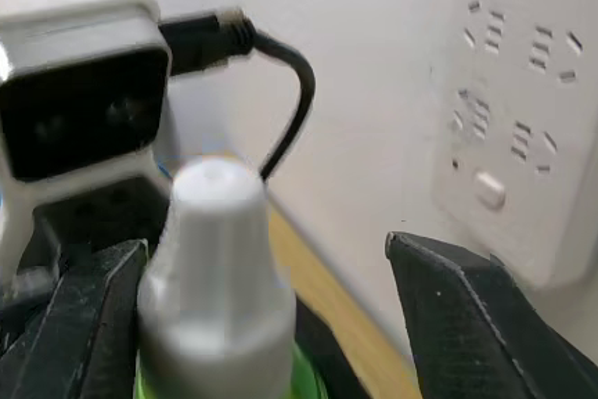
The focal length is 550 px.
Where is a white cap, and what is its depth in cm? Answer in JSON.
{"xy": [216, 268], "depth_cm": 7.9}
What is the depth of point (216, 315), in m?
0.083
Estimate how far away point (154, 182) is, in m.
0.169
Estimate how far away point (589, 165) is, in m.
0.201
